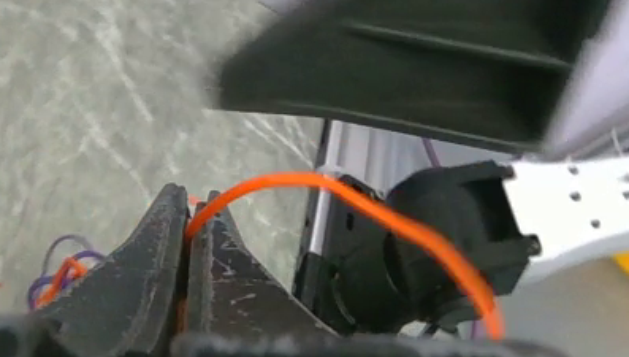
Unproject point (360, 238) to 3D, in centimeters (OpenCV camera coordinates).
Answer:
(3.3, 4.5, 53.5)

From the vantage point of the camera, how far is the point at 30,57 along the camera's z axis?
0.449m

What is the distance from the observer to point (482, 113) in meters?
0.170

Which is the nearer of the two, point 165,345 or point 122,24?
point 165,345

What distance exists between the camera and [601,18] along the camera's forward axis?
14.9 centimetres

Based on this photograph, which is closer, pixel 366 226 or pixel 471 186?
pixel 471 186

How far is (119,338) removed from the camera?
7.1 centimetres

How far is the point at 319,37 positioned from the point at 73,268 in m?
0.300

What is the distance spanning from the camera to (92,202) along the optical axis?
0.429 meters

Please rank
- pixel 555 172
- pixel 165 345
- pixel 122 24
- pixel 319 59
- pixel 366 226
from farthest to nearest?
pixel 366 226, pixel 122 24, pixel 555 172, pixel 319 59, pixel 165 345

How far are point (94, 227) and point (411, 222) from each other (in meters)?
0.196

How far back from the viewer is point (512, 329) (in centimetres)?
61.5

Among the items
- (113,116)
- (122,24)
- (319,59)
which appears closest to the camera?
(319,59)

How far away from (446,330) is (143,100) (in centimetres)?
26.1

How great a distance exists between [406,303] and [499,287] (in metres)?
0.064

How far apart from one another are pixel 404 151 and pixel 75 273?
1.134 ft

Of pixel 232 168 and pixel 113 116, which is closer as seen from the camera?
pixel 113 116

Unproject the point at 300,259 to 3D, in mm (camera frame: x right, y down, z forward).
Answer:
(-12, 59, 518)

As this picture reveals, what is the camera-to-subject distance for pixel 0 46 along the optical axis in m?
0.438

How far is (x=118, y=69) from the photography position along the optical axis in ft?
1.611

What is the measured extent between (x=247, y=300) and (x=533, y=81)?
0.106 metres

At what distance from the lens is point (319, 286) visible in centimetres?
50.5

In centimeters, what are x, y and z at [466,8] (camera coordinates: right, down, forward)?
(3.4, -3.8, 15.6)
